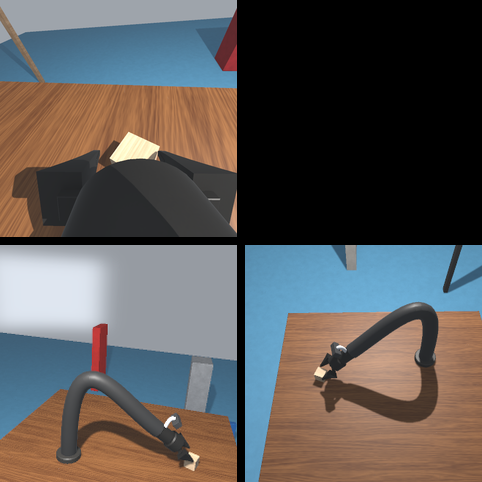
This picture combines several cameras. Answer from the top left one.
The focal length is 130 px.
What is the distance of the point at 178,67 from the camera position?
1.855m

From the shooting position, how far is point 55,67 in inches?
90.00

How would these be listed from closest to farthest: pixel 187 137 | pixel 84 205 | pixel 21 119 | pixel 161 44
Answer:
pixel 84 205, pixel 187 137, pixel 21 119, pixel 161 44

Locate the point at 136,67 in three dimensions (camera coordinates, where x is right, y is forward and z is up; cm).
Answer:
(28.1, 197.7, 79.6)

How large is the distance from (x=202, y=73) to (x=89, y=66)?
5.607 ft

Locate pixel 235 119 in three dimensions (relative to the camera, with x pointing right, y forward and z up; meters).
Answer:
(0.186, 0.201, -0.001)

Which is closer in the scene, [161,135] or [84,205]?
[84,205]

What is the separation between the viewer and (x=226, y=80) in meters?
1.534

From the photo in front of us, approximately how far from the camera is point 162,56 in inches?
84.67

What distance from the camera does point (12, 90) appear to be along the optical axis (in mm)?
332

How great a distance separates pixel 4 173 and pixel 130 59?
2.322m

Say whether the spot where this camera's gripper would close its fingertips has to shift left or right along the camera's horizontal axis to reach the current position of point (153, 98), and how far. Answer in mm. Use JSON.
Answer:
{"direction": "right", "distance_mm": 58}

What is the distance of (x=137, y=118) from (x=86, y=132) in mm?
89

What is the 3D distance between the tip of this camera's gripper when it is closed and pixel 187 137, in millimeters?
108

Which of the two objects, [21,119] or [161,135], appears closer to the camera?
[161,135]

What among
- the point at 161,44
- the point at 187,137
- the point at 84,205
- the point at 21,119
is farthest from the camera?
the point at 161,44

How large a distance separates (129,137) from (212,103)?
181 mm

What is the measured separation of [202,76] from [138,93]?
178.3 cm

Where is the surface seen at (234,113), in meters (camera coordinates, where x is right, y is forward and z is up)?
(0.192, 0.209, 0.009)

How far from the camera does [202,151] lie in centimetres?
17.2

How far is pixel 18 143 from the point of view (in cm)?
21.2

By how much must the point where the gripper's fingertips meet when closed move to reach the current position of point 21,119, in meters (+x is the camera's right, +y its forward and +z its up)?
(-0.204, 0.119, 0.033)

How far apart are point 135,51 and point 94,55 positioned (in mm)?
778

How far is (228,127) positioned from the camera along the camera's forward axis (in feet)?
0.632

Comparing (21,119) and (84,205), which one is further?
(21,119)

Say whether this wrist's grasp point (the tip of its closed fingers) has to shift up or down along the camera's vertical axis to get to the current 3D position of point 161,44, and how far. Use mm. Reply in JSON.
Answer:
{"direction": "up", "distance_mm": 1473}

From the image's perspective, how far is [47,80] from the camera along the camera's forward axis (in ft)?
6.545
